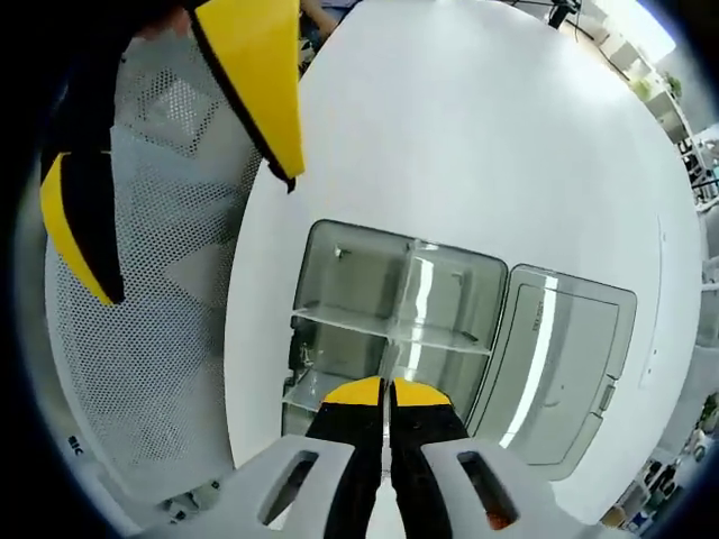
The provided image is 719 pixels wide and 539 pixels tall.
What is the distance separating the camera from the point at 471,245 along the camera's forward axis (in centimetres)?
17.1

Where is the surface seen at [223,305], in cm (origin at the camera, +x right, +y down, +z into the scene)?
(-15.0, 3.2, 19.3)

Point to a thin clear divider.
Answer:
(390, 358)

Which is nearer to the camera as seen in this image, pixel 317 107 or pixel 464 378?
pixel 464 378

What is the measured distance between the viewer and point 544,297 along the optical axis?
13.1 cm

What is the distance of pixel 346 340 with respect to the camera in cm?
16.9

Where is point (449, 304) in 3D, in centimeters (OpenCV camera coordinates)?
(5.4, 2.3, 16.9)

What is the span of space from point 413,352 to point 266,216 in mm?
157

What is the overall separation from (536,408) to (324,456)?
0.174m

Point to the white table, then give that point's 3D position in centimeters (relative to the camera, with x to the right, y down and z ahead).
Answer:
(472,135), at (8.5, -12.4, 17.4)

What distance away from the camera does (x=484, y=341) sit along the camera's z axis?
0.129 meters

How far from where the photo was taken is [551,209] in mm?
172

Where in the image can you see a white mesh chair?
[146,337]

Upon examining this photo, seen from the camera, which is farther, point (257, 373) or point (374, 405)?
point (257, 373)

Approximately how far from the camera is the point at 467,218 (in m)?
0.172

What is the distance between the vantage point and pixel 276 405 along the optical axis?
0.554ft

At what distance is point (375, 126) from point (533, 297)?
0.181 metres

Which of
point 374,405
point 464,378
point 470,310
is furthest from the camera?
point 470,310

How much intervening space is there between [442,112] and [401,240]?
0.142 m

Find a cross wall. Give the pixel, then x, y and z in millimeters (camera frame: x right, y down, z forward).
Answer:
(388,331), at (6, 32, 128)

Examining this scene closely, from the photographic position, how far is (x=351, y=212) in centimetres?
17.3

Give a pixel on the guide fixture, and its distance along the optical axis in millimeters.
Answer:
(358, 281), 170 millimeters
